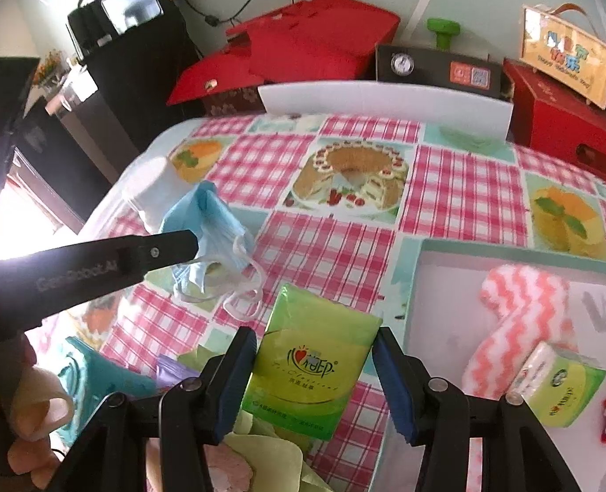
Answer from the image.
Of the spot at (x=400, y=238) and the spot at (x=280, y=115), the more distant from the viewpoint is the spot at (x=280, y=115).
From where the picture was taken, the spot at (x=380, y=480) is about 4 in away.
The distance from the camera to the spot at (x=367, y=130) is 12 in.
